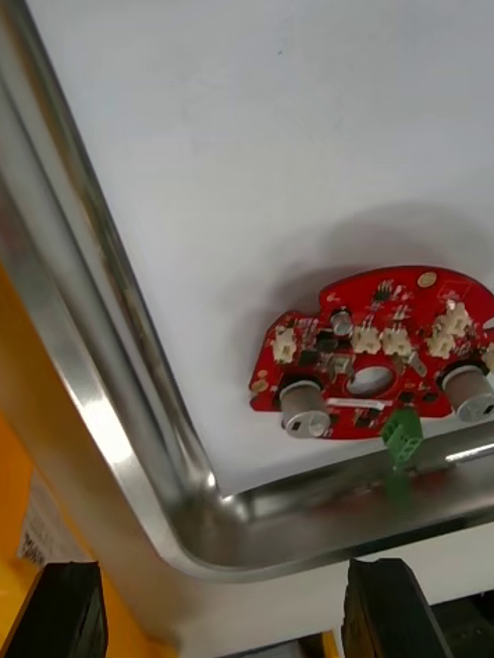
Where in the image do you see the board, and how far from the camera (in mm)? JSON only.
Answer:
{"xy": [381, 356], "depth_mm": 198}

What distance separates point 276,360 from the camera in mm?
192

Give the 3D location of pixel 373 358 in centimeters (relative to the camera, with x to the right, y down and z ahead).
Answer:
(4.5, 1.0, 19.7)

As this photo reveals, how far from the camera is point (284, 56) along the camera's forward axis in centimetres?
14.7

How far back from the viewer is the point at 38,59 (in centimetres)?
13.6

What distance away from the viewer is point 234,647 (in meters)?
0.325

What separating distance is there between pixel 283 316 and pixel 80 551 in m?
0.144

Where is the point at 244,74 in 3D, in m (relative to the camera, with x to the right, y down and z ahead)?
(-0.001, -0.070, 0.148)

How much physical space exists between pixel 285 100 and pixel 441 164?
0.054 metres

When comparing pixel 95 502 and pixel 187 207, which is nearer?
pixel 187 207

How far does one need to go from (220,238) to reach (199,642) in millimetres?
253

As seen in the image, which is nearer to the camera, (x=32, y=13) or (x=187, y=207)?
(x=32, y=13)

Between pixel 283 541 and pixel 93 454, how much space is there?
0.087 m

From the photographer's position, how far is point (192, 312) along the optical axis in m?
0.188

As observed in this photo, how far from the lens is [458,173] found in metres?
0.174

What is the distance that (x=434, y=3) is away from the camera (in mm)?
146

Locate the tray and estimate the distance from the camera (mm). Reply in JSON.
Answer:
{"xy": [60, 322], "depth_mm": 150}

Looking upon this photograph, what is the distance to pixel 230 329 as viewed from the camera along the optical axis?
0.194 m

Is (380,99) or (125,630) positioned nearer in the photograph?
(380,99)
